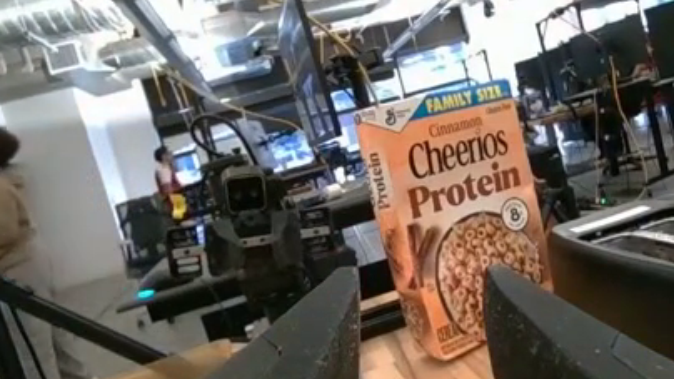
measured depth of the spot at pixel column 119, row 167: 540.4 cm
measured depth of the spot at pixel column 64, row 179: 530.3 cm
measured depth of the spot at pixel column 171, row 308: 117.0 cm
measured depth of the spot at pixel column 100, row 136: 538.8 cm
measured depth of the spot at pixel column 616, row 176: 439.2 cm
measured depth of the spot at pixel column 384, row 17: 519.8 cm
